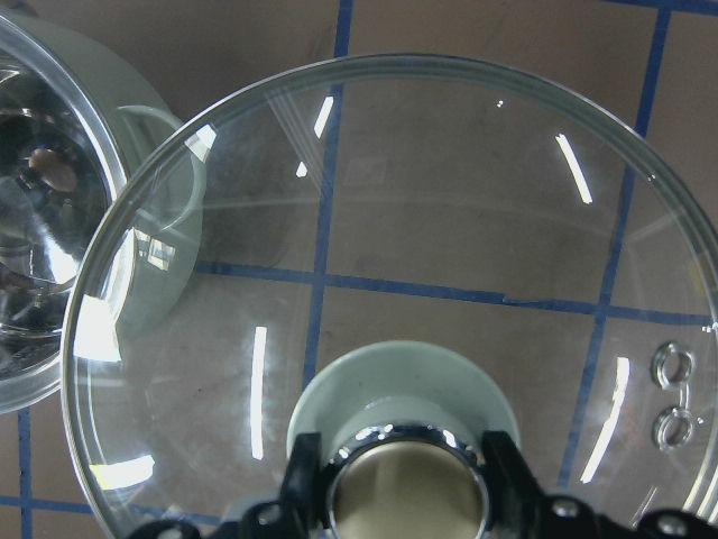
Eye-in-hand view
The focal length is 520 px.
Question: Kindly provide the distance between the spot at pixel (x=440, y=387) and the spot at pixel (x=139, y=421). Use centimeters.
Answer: 13.5 centimeters

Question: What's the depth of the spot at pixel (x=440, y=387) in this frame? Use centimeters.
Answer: 15.6 centimeters

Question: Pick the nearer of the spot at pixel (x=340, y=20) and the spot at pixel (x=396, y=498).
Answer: the spot at pixel (x=396, y=498)

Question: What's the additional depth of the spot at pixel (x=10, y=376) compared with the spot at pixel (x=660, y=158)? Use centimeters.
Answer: 13.2 centimeters

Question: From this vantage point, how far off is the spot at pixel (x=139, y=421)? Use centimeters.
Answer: 21.7 centimeters

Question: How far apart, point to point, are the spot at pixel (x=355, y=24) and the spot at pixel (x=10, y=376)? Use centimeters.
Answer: 33.2 centimeters

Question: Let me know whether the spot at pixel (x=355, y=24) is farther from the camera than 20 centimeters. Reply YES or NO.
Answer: YES

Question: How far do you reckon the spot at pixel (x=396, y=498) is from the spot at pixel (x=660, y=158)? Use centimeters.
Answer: 14.8 centimeters

